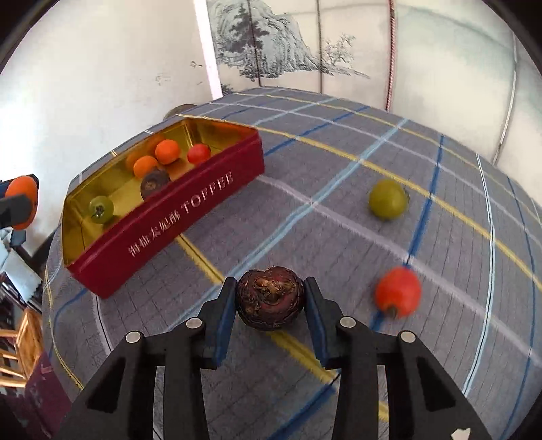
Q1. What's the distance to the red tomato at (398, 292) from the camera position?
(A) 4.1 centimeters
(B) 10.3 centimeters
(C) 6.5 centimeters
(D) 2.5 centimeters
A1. (B) 10.3 centimeters

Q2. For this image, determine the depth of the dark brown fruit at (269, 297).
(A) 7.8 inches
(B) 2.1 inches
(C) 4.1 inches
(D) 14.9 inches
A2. (C) 4.1 inches

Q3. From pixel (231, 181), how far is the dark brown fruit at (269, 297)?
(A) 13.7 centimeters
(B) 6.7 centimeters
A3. (A) 13.7 centimeters

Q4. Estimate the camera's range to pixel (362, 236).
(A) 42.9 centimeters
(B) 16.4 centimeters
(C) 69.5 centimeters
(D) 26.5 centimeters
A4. (B) 16.4 centimeters

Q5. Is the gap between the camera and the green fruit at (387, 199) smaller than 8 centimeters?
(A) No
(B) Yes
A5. (A) No

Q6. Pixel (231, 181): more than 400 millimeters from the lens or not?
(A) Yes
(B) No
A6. (B) No

